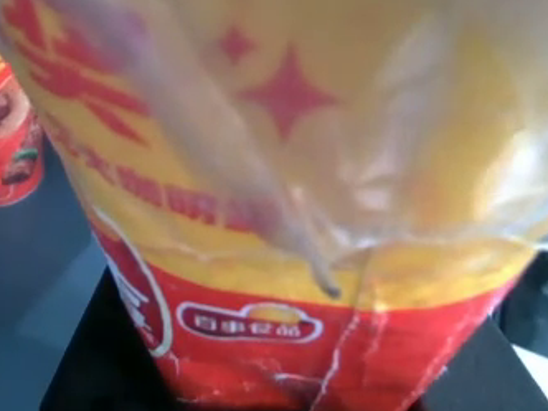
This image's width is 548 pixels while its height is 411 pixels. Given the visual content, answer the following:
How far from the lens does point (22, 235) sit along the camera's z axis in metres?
0.32

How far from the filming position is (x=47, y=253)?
1.058 ft

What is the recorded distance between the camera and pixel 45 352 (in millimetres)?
287

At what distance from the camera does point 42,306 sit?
30.1 centimetres

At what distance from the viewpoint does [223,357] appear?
0.06 meters

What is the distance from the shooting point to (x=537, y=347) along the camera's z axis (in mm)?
484

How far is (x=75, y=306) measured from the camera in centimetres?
30.8

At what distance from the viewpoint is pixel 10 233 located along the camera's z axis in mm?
322
